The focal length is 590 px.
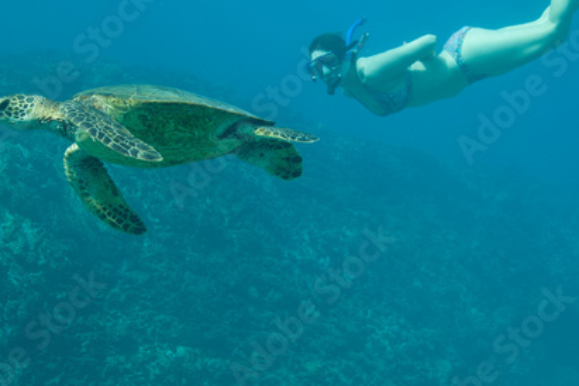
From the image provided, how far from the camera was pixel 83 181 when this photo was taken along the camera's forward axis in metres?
4.27

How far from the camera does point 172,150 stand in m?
4.43

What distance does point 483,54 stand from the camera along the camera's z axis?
8.37m

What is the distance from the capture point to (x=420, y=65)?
8.51 meters

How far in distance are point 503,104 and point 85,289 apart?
46.5 m

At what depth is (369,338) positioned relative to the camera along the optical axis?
11.8m

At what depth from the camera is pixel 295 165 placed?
439cm

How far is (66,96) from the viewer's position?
15.2 meters

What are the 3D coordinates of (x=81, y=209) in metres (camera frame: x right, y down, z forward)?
(-3.25, 0.16, 10.35)

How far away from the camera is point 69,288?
371 inches

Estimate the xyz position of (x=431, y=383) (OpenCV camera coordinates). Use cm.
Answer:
(291, 368, 1183)

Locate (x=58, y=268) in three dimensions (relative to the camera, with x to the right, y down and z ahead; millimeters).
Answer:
(-3215, 996, 9395)

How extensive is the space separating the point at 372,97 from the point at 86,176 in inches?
214

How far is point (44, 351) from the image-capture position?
890cm

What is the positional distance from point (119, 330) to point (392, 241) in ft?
23.5
